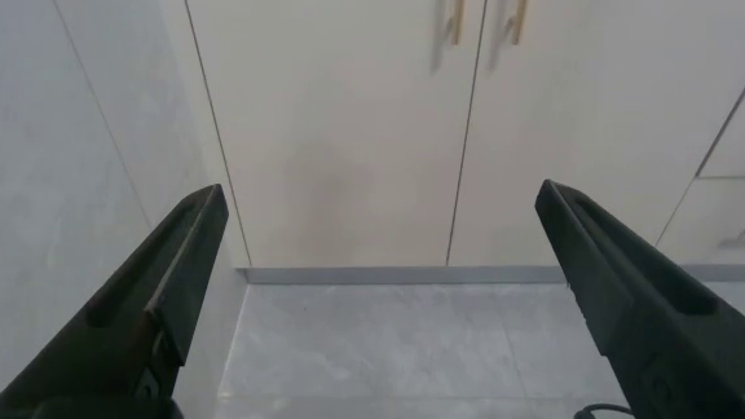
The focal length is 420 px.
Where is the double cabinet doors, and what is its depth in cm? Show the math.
Pixel: (459, 119)
Edges: (216, 122), (722, 122)
Apparent size = 722 - 216 = 506 px
True size ~ 79.6 cm
Depth = focal length * true size / apparent size = 420 * 79.6 / 506 = 66.1 cm
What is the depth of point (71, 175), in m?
0.418
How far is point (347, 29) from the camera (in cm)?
56.9
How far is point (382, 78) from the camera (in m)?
0.611
